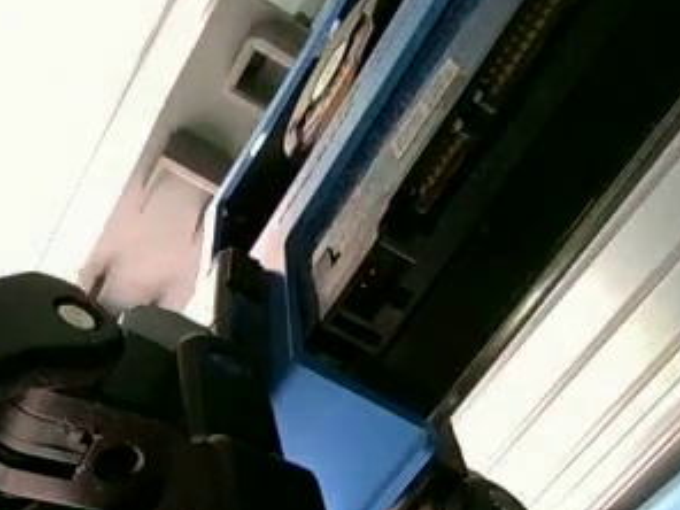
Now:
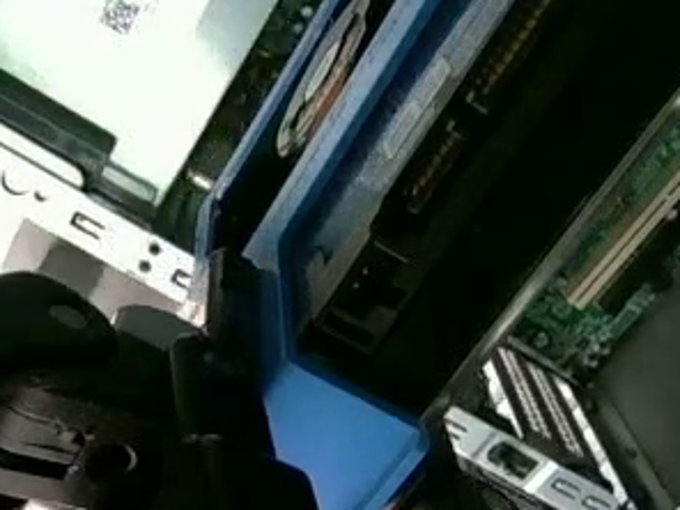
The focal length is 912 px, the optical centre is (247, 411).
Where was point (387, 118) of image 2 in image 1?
moved
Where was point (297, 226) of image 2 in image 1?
moved
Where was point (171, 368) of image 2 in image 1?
on the gripper
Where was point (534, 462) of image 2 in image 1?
out of view
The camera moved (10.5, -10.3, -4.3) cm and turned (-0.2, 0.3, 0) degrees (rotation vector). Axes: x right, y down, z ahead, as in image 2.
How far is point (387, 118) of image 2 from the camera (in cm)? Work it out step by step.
Same point in image 1: it moved, so can't triangulate
Depth ≈ 14.3 cm
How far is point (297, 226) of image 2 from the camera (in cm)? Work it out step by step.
Same point in image 1: it moved, so can't triangulate
Depth ≈ 16.2 cm
